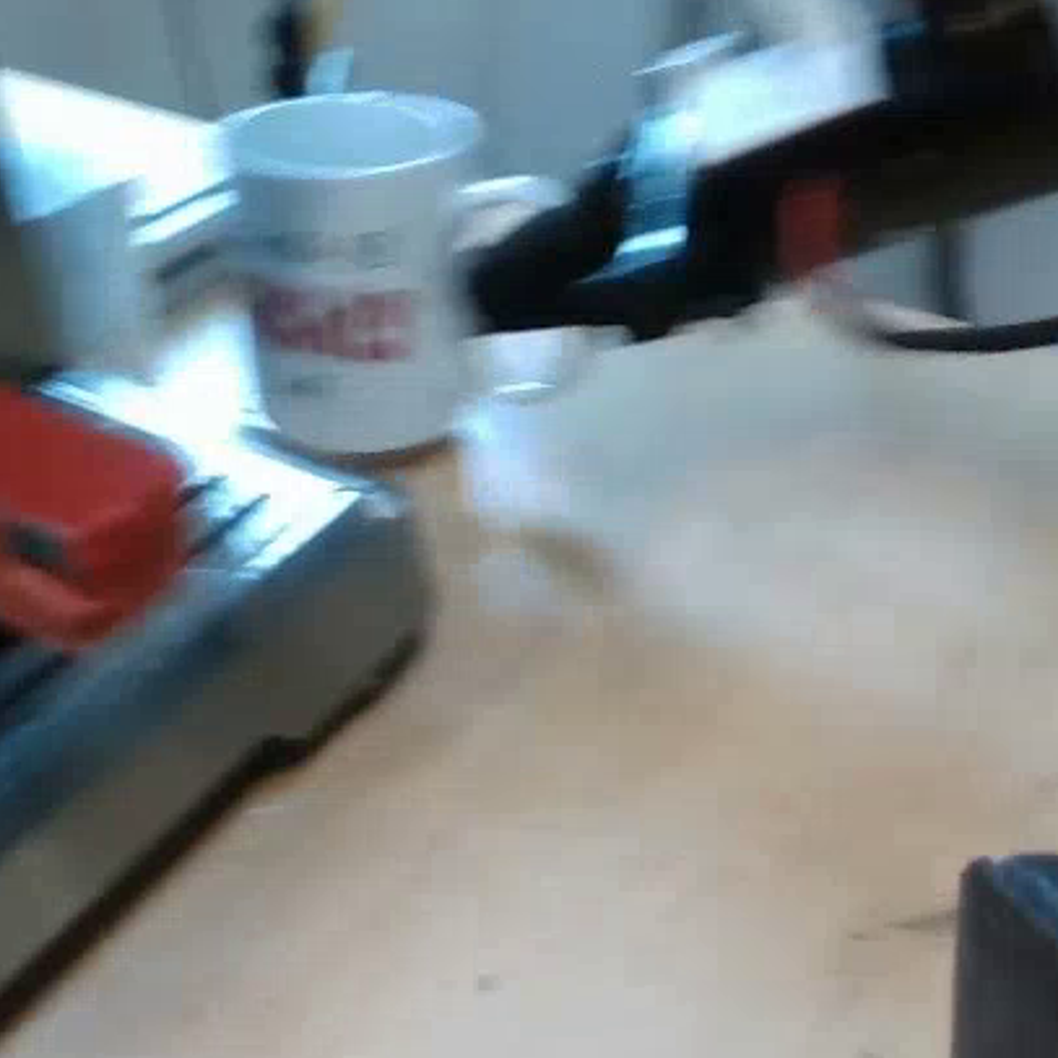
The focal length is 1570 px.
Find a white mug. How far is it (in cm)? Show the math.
Position in the image: (357, 201)
Edge pixels: (390, 95), (419, 442)
Apparent size = sqrt((419 - 390)^2 + (442 - 95)^2) = 348 px
Actual size: about 11.8 cm
Distance = focal length * actual size / apparent size = 1570 * 11.8 / 348 = 53.2 cm
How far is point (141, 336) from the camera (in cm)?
57.0
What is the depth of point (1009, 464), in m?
0.547
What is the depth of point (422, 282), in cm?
51.5
